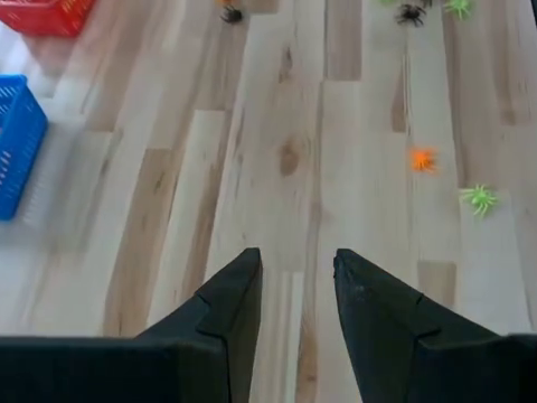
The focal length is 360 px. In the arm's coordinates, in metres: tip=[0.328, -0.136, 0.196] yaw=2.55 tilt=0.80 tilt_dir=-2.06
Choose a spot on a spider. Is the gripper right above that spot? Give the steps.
Spider: at (421, 155)
Where the gripper would land: (310, 337)
Offset right in the image ≈ 0.113 m
Offset up in the image ≈ 0.160 m
Image right, in the arm's axes = (cos(yaw), sin(yaw)) = (cos(2.55), sin(2.55)) = (-0.830, 0.558)
Image up, in the arm's axes = (-sin(yaw), cos(yaw)) = (-0.558, -0.830)
Move = offset right × image right + offset up × image up = 0.113 × (-0.830, 0.558) + 0.160 × (-0.558, -0.830) = (-0.183, -0.070) m
New position = tip + move = (0.328, -0.136) + (-0.183, -0.070) = (0.145, -0.206) m
Distance to move = √((-0.183)² + (-0.070)²) = 0.196 m
Lined up (within 0.02 m)? 0.196 ≥ 0.02, so no
